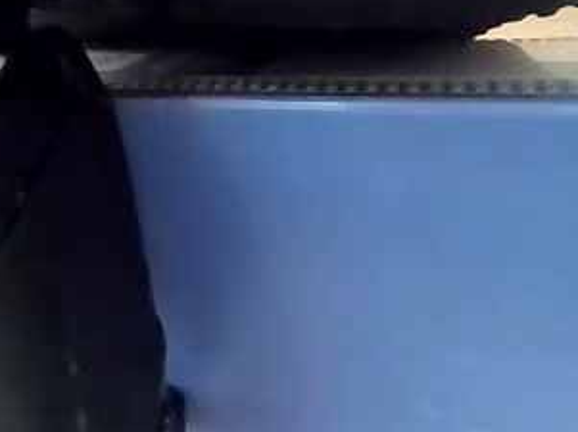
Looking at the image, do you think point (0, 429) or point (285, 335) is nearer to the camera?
point (0, 429)

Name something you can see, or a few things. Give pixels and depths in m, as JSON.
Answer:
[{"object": "blue cover", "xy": [433, 290], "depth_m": 0.076}]

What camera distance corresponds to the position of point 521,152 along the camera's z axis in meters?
0.065

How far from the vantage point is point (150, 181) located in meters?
0.071

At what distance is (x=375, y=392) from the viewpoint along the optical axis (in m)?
0.087

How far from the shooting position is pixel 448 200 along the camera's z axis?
69 mm

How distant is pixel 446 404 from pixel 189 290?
40 mm

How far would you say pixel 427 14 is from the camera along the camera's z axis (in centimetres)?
7.0

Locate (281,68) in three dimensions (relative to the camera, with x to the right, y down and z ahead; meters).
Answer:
(-0.001, -0.018, 0.071)

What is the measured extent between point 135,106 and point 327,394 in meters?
0.051

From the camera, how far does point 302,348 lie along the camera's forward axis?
8.4 centimetres

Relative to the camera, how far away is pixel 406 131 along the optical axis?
65mm

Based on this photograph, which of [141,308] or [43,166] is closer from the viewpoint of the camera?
[43,166]

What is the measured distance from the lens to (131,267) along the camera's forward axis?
7.0 cm

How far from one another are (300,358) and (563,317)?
3.3cm

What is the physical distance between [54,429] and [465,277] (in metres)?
0.050

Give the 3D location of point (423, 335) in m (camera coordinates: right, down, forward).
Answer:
(0.017, 0.016, 0.081)

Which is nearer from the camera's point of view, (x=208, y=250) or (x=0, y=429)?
(x=0, y=429)
